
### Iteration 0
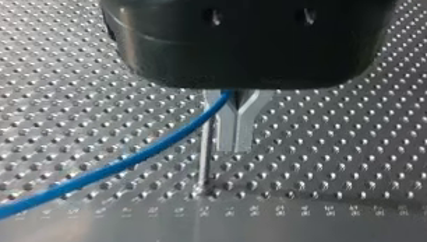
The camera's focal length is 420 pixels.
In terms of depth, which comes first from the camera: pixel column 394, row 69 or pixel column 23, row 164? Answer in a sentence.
Pixel column 23, row 164 is closest.
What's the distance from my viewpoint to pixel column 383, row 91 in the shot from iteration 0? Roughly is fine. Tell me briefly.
Looks like 453 mm.
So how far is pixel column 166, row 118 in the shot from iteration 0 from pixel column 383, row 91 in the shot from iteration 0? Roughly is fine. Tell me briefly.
231 mm or so.

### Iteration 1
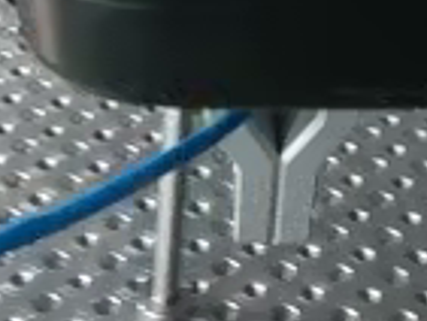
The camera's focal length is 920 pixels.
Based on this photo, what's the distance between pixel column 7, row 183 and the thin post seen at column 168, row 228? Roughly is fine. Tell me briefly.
Around 98 mm, point to point.
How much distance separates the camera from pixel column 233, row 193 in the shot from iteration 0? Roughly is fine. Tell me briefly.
Estimated at 345 mm.
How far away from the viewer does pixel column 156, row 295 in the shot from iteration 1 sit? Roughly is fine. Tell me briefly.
Around 295 mm.

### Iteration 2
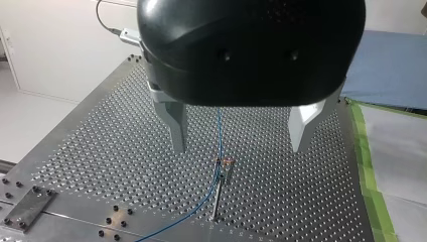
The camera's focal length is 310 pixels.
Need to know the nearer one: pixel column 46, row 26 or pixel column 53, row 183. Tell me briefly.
Closer: pixel column 53, row 183
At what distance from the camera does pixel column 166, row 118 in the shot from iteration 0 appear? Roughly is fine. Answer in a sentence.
I'd estimate 403 mm.

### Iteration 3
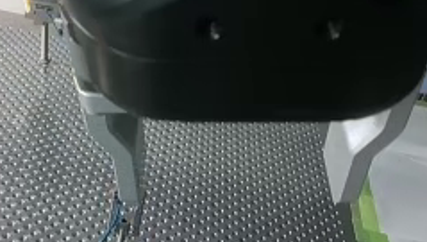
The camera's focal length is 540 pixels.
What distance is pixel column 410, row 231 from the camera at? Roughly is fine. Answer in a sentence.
I'd estimate 828 mm.
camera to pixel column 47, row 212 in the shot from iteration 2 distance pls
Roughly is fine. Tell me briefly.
Close to 595 mm.
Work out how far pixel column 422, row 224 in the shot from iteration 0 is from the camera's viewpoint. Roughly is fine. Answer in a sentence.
Pixel column 422, row 224 in the shot from iteration 0 sits about 336 mm away.
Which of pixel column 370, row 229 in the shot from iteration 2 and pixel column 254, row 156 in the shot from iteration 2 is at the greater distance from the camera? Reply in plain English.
Pixel column 254, row 156 in the shot from iteration 2, by depth.
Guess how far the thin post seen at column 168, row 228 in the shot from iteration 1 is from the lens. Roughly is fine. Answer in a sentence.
The thin post seen at column 168, row 228 in the shot from iteration 1 sits about 276 mm away.
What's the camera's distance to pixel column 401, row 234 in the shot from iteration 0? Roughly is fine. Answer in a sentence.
That's 329 mm.
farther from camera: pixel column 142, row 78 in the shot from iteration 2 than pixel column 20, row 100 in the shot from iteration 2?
no
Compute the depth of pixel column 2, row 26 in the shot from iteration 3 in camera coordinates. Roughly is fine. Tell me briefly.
Close to 1061 mm.
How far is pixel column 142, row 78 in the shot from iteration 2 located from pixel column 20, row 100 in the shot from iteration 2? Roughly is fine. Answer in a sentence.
It comes to 1385 mm.
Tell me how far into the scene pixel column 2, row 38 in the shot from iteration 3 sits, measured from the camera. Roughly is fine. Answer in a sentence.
It's roughly 1023 mm from the lens.
